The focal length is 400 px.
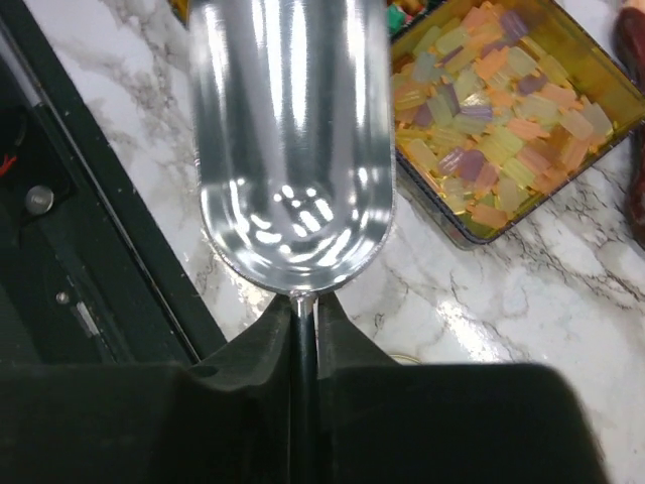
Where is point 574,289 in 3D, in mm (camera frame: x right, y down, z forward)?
(207, 38, 325)

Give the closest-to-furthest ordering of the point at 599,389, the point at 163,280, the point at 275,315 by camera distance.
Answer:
1. the point at 275,315
2. the point at 599,389
3. the point at 163,280

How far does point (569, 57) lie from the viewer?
0.324 metres

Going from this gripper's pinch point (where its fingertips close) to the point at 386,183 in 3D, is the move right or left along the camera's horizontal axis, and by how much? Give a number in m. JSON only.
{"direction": "right", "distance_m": 0.026}

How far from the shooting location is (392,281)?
0.344 metres

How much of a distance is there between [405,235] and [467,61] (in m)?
0.162

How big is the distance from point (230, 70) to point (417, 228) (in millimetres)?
258

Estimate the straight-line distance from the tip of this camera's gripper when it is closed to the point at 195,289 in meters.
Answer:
0.247

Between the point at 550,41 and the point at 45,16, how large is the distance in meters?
0.509

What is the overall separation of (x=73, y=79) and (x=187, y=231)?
21.5cm

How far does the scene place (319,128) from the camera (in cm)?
12.1

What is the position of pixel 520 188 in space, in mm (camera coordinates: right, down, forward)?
(164, -47, 330)

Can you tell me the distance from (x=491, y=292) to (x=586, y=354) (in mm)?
88

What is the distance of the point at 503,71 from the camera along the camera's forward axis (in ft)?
1.116

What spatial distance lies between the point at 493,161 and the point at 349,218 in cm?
25.7

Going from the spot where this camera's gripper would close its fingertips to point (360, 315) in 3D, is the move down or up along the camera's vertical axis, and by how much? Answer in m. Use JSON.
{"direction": "down", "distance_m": 0.042}

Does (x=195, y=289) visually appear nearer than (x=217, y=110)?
No

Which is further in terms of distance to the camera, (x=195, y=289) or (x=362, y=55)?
(x=195, y=289)

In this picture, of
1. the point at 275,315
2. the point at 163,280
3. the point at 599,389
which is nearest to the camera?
the point at 275,315

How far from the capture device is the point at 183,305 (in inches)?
14.44

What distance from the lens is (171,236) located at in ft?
1.231

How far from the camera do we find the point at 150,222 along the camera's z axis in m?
0.381

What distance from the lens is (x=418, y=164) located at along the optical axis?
0.342 meters

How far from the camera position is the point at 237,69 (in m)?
0.116

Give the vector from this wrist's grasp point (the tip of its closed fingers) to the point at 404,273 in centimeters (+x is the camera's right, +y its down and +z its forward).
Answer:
(7.5, 0.6, 19.5)

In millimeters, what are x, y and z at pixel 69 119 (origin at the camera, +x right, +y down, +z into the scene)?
(-266, -129, 406)
